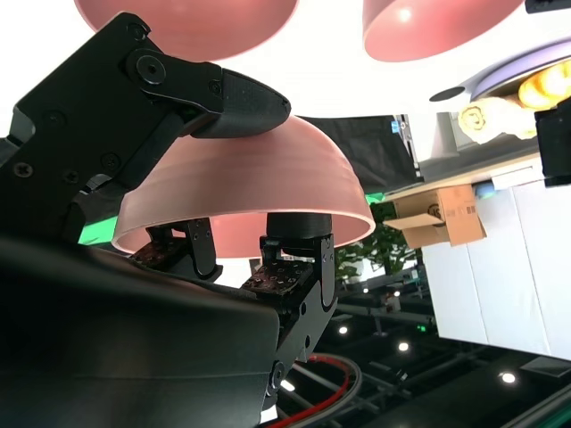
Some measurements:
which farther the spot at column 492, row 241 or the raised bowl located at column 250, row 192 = The spot at column 492, row 241
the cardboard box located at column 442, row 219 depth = 188.9 cm
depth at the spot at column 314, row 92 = 48.2 cm
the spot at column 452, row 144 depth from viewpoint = 178.7 cm
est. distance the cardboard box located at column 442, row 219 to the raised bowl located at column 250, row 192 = 196.8 cm
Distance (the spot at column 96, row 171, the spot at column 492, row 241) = 235.5 cm
